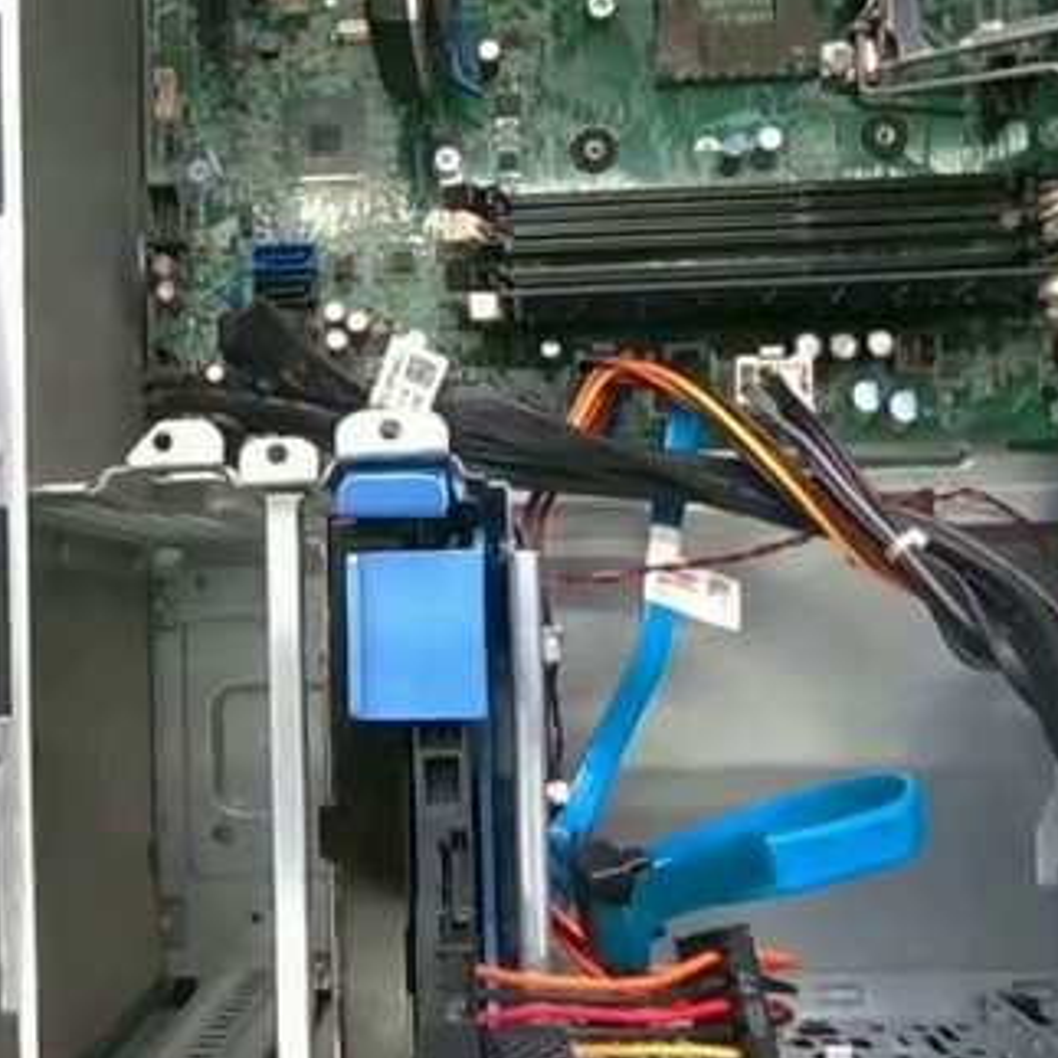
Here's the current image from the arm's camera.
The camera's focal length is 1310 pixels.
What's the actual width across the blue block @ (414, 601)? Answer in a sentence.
The real-world width of the blue block @ (414, 601) is close to 21 mm.
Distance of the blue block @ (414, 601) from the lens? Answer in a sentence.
By my estimate, the blue block @ (414, 601) is 201 mm from the camera.
